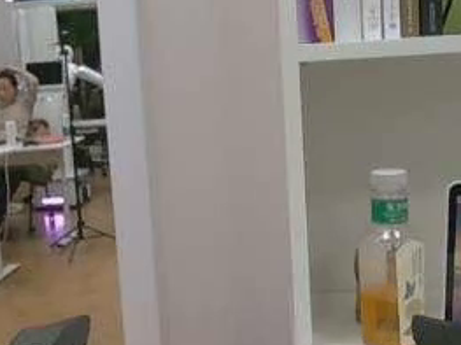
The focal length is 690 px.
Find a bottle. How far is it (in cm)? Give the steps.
Pixel: (391, 258)
Endpoints: (356, 262), (423, 262)
Size in pixels = 423 − 356 = 67 px
Real size ≈ 7.3 cm
Distance from the camera = focal length × real size / size in pixels = 690 × 7.3 / 67 = 75.2 cm
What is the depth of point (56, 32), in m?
5.54
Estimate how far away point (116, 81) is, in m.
0.98
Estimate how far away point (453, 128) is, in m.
0.95
